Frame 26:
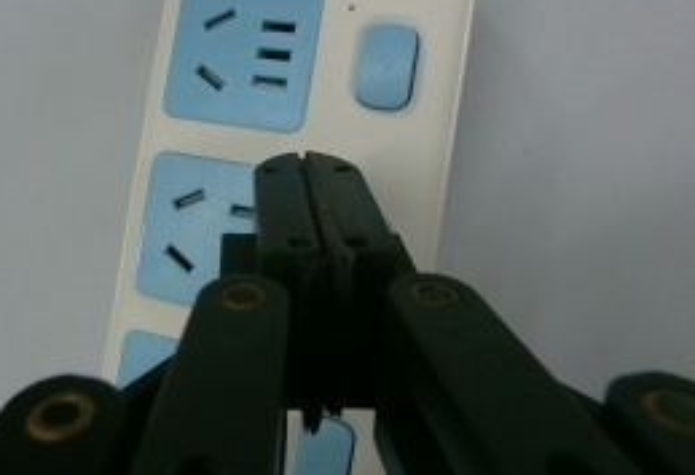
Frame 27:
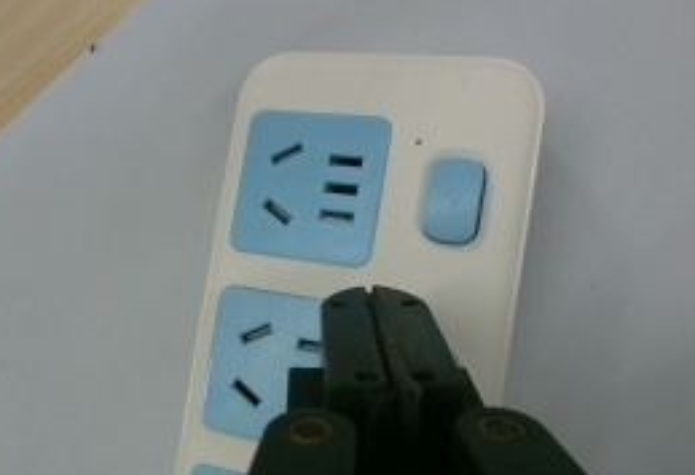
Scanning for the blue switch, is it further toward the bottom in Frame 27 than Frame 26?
Yes

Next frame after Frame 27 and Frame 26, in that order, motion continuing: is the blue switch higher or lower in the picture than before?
Higher

